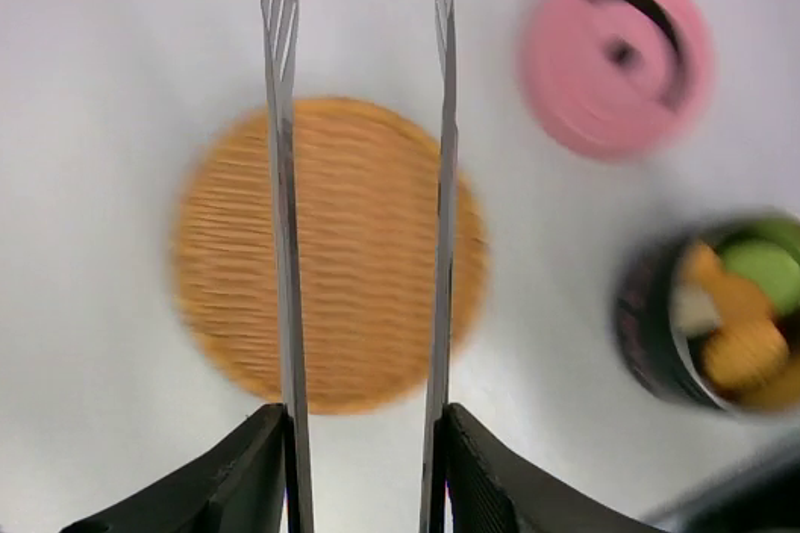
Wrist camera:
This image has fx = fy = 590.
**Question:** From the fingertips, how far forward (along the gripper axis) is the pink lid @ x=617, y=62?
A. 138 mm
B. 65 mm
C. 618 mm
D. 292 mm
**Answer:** D.

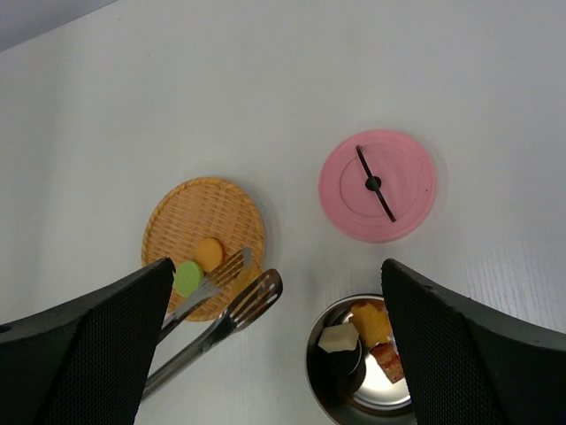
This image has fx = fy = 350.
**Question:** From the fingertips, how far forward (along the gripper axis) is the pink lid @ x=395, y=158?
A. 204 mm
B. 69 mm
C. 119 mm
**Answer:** A.

